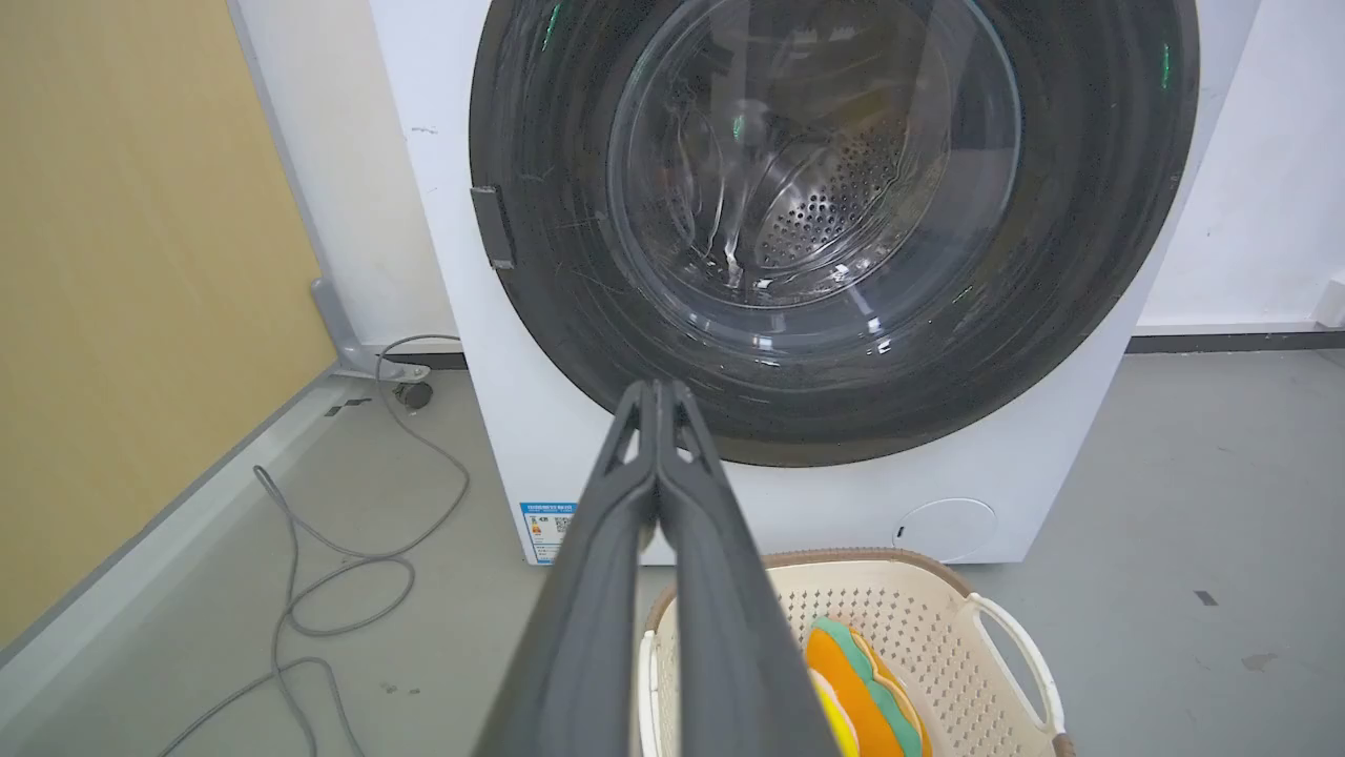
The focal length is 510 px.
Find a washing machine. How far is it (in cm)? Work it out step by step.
Position in the image: (814, 206)
Edge pixels: (445, 281), (1151, 281)
Apparent span = 1151 - 445 = 706 px
Physical span ≈ 60.6 cm
Depth = focal length * physical span / apparent span = 510 * 60.6 / 706 = 43.8 cm
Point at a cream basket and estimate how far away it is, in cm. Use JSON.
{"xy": [885, 590], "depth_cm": 50.5}
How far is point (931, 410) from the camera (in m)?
0.438
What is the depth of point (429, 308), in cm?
107.8
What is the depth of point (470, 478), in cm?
86.3
